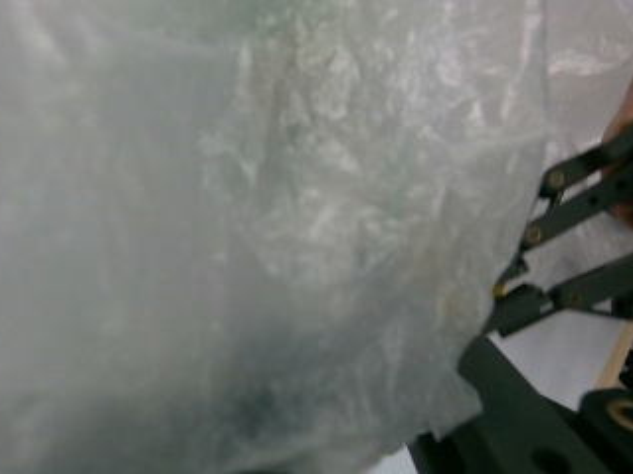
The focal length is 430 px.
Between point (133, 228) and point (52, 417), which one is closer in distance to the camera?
point (52, 417)

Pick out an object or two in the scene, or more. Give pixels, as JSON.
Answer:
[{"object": "film", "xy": [222, 245]}]

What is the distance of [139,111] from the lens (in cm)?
13.2

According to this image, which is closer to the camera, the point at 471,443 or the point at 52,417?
the point at 471,443

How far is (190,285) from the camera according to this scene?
0.106 m

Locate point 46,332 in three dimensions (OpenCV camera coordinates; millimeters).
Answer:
(-62, 22, 95)

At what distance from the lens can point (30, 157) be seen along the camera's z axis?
0.112 m

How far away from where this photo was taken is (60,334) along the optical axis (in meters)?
0.095

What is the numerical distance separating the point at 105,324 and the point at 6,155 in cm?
5.5

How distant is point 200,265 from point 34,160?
0.054 metres

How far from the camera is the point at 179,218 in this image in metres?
0.117

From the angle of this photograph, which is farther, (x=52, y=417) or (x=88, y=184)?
(x=88, y=184)

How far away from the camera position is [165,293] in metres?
0.104

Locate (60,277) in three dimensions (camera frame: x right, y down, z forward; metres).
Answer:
(-0.063, 0.010, 0.102)

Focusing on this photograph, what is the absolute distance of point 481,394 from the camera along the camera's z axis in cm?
5.9

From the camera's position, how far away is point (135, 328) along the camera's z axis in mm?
98

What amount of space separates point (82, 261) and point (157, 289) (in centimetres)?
2.1
